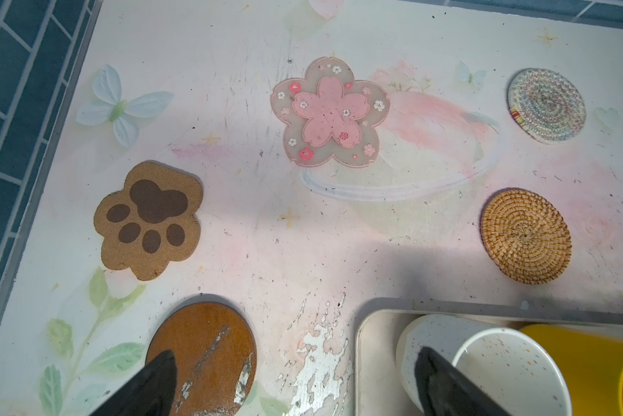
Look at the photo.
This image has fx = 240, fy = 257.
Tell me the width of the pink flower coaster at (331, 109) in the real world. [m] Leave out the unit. 0.151
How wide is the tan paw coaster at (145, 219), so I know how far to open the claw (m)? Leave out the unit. 0.122
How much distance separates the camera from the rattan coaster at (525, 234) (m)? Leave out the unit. 0.294
